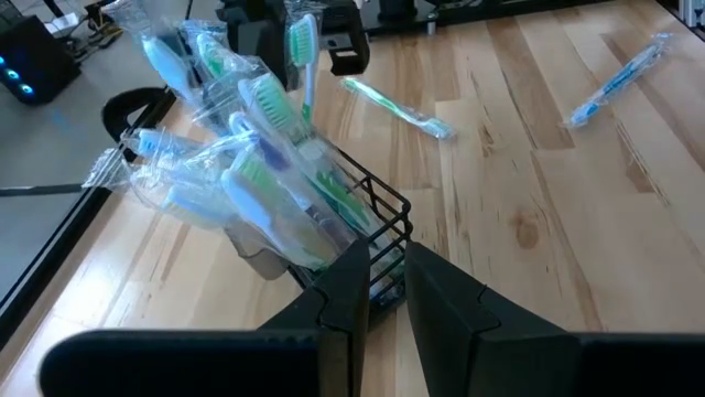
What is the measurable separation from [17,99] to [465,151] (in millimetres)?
4442

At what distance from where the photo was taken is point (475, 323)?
0.198ft

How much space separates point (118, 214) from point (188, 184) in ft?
1.178

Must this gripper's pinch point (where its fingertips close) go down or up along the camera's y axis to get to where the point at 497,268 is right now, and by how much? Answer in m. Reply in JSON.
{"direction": "down", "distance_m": 0.035}

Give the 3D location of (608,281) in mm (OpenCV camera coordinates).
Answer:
(191, 60, 266)

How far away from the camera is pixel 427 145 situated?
1.331ft

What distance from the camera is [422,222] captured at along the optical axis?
337 millimetres

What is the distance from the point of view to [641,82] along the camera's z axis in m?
0.403

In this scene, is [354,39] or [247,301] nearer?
[354,39]

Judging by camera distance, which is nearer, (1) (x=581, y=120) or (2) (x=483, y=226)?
(2) (x=483, y=226)

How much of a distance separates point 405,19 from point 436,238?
1.364ft

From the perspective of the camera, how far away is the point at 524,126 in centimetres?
39.4

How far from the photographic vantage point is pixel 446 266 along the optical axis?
3.37 inches

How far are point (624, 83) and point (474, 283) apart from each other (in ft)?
1.492

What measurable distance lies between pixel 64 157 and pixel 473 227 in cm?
301.0

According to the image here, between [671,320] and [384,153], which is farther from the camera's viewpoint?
[384,153]

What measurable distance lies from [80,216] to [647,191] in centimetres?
59.9

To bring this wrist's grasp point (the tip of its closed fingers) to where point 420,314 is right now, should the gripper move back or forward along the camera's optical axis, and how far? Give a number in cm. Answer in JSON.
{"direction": "back", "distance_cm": 2.2}

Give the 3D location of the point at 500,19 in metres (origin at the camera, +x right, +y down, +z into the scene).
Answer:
(0.233, -0.292, 0.566)

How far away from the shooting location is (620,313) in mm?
250

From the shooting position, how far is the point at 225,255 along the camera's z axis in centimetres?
35.9

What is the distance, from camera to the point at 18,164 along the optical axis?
8.162 ft

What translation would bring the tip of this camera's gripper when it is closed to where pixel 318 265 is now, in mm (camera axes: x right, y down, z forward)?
(-30, 16, 91)

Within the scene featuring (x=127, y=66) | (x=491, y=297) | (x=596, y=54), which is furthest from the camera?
(x=127, y=66)

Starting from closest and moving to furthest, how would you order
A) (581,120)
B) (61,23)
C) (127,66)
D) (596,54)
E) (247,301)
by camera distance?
(247,301) < (581,120) < (596,54) < (127,66) < (61,23)

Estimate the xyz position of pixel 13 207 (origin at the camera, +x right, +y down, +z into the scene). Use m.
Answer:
(-2.075, 0.035, 2.146)

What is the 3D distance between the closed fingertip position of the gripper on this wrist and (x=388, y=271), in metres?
0.149
